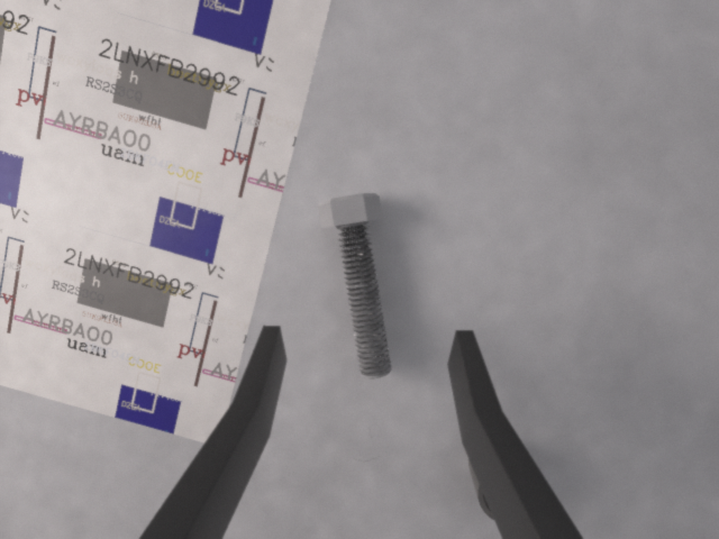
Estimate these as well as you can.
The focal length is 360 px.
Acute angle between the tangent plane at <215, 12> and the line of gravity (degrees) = 90 deg
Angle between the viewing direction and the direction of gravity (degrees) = 8 deg
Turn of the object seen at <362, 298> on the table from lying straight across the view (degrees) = 81 deg
